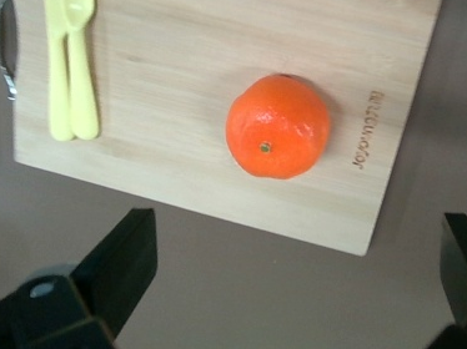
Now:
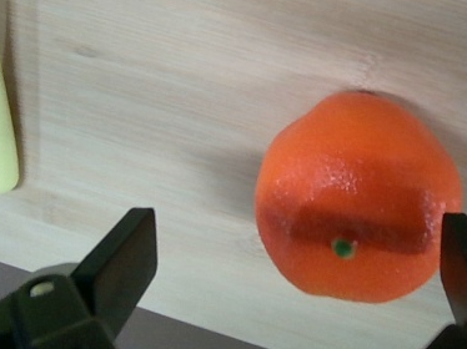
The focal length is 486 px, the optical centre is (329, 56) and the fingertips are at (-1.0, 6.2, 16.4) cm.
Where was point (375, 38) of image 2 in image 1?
[286, 46]
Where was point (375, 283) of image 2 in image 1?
[282, 167]
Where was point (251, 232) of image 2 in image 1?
[229, 155]
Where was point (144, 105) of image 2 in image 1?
[167, 86]
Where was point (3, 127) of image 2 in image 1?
[89, 103]
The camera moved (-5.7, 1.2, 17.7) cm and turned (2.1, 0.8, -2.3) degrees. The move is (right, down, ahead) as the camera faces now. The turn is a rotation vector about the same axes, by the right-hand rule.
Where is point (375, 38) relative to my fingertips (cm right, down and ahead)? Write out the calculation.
Same point in image 1: (286, 46)
Lens distortion: small
Corrected for the turn = (286, 46) rotated by (-2.1, -0.8, 2.3) degrees = (279, 62)
Disparity in x = 279 - 375 = -96 px
Pixels from centre = 279 - 329 = -50 px
Depth = (focal length · move right - pixels from centre · move ahead) / disparity = (486 · (-5.7) - (-50) · 17.7) / (-96) = (-2770.2 - (-885)) / (-96) = -1885.2 / (-96) = 19.6 cm
Right of the camera = (x - centre x) · depth / focal length = (375 - 329) · 19.6 / 486 = 1.9 cm
Down from the camera = (y - centre y) · depth / focal length = (38 - 56) · 19.6 / 486 = -0.7 cm
Offset = (right, down, depth) - fingertips = (1.9, -0.7, 19.6) - (-1.0, 6.2, 16.4) = (2.9, -6.9, 3.2) cm
Would closing now pinch that exact spot? no
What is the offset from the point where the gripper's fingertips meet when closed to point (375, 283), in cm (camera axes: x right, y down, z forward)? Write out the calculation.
Same point in image 1: (282, 167)
Lens distortion: small
Corrected for the turn = (282, 167) rotated by (-2.1, -0.8, 2.3) degrees = (270, 184)
Disparity in x = 270 - 375 = -105 px
Pixels from centre = 270 - 329 = -59 px
Depth = (focal length · move right - pixels from centre · move ahead) / disparity = (486 · (-5.7) - (-59) · 17.7) / (-105) = (-2770.2 - (-1044.3)) / (-105) = -1725.9 / (-105) = 16.4 cm
Right of the camera = (x - centre x) · depth / focal length = (375 - 329) · 16.4 / 486 = 1.6 cm
Down from the camera = (y - centre y) · depth / focal length = (283 - 56) · 16.4 / 486 = 7.7 cm
Offset = (right, down, depth) - fingertips = (1.6, 7.7, 16.4) - (-1.0, 6.2, 16.4) = (2.6, 1.5, 0.0) cm
Would closing now pinch that exact spot? maybe
